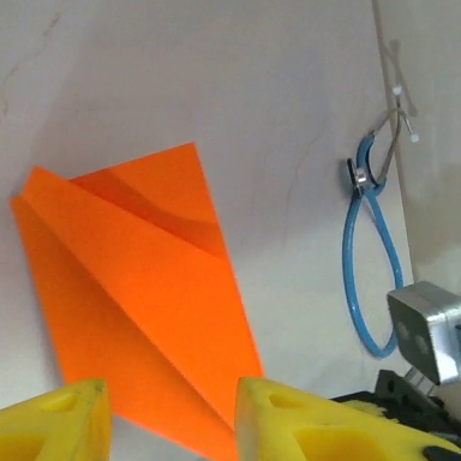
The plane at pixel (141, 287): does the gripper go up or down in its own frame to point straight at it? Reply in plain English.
It's down in the gripper's frame.
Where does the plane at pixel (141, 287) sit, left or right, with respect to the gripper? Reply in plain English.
Pretty sure it's left.
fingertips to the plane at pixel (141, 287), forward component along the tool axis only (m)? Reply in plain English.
Approx. 0.115 m.
